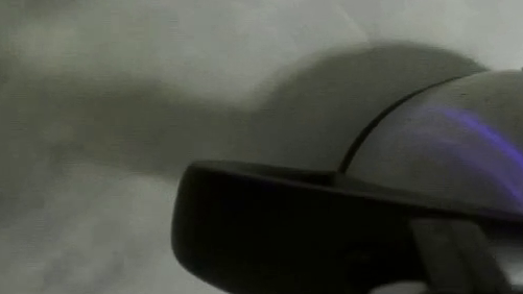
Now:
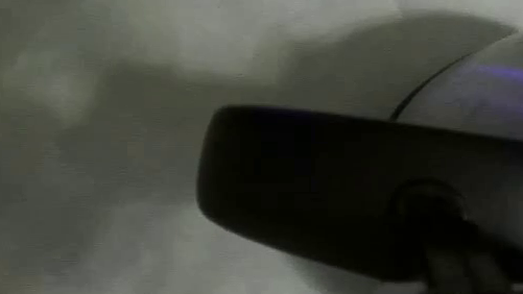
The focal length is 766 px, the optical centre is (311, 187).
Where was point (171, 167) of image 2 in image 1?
[152, 182]
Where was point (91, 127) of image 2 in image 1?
[76, 143]
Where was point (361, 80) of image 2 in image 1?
[331, 104]
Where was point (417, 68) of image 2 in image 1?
[382, 94]
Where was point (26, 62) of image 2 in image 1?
[15, 80]
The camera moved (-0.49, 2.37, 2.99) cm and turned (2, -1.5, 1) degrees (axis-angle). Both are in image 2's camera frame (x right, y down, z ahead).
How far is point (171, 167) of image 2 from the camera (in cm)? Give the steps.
In image 1: (152, 182)
Lens distortion: small
With the camera's turn undone = (152, 182) rotated by (-2, 1.5, -1) degrees = (173, 211)
Shift in y = 211 - 167 = 44 px
Pixels from centre = 211 - 187 = 24 px
Depth = (focal length * move down - pixels from centre * move ahead) / shift = (766 * 2.37 - 24 * 2.99) / 44 = (1815.42 - 71.76) / 44 = 1743.66 / 44 = 39.6 cm
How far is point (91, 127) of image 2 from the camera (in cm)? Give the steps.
In image 1: (76, 143)
Lens distortion: small
With the camera's turn undone = (76, 143) rotated by (-2, 1.5, -1) degrees = (98, 174)
Shift in y = 174 - 127 = 47 px
Pixels from centre = 174 - 187 = -13 px
Depth = (focal length * move down - pixels from centre * move ahead) / shift = (766 * 2.37 - (-13) * 2.99) / 47 = (1815.42 - (-38.87)) / 47 = 1854.29 / 47 = 39.5 cm
